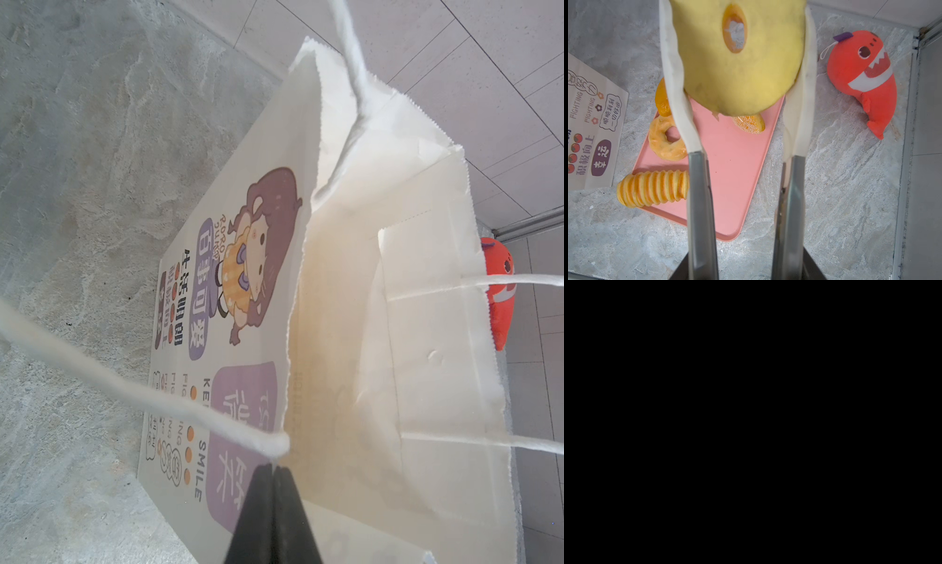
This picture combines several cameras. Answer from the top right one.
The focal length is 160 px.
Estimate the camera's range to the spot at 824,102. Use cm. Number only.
40.8
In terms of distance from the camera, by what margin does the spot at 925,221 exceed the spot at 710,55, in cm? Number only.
29.5
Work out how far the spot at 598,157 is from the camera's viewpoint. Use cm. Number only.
30.2
